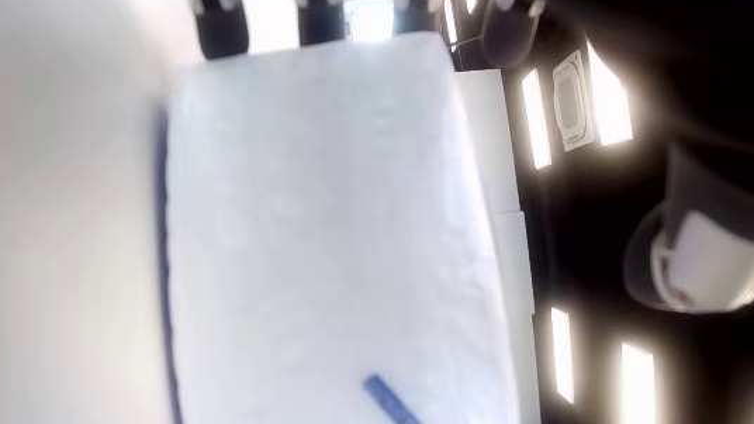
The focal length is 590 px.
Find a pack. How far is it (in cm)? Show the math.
Location: (336, 276)
Opposite edges: (170, 300), (496, 259)
Apparent size = √((496 − 170)² + (300 − 259)²) = 329 px
True size ≈ 6.5 cm
Depth = focal length × true size ÷ apparent size = 590 × 6.5 ÷ 329 = 11.7 cm
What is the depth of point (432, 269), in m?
0.113
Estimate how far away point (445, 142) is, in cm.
11.8
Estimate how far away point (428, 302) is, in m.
0.111
